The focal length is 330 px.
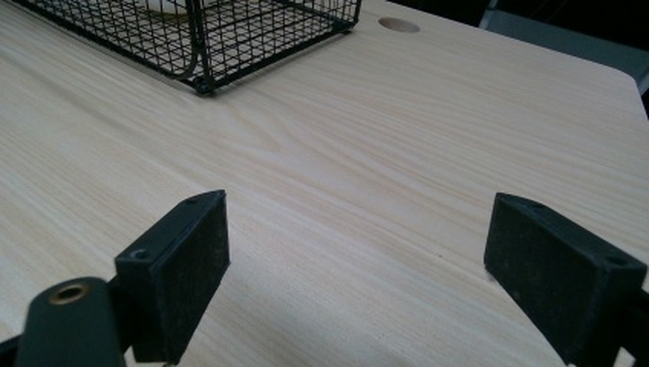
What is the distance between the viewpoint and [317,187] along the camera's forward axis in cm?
17.3

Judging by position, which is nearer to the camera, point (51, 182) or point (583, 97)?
point (51, 182)

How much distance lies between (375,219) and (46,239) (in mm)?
140

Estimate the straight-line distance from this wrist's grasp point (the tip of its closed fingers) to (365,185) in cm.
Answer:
6.8

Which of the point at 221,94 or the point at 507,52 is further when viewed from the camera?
the point at 507,52

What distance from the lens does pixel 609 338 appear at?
6.2cm

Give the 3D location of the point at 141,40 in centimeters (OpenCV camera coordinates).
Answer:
(-14.1, -11.0, 25.5)

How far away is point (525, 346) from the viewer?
0.12 metres

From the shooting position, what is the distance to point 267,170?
0.18 m

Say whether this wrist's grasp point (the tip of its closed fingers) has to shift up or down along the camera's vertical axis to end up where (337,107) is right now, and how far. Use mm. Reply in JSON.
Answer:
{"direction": "up", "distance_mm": 59}

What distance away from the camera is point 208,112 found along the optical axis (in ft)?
0.69

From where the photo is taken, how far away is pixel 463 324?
12.8cm

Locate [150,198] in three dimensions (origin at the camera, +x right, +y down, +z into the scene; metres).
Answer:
(-0.081, 0.007, 0.155)

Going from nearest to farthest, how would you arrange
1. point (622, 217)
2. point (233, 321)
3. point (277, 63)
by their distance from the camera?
point (233, 321) → point (622, 217) → point (277, 63)

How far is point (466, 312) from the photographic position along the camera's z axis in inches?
5.21

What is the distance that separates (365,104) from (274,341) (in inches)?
6.87

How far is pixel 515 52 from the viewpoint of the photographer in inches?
14.20

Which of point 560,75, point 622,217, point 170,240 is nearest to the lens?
point 170,240

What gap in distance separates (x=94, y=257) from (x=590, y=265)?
156 millimetres

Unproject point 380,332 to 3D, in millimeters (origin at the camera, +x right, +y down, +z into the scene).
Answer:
(21, 55, 122)

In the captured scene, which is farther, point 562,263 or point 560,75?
point 560,75

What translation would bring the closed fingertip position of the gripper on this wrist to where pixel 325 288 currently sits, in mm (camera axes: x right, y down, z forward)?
(-8, 35, 20)

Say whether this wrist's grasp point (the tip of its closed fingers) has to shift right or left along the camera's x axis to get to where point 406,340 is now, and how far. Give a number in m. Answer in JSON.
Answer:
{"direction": "right", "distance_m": 0.021}

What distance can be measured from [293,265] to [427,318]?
0.187ft

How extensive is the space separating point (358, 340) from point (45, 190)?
0.15m

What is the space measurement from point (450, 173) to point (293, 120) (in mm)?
103

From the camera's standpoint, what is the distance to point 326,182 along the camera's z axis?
0.18 metres
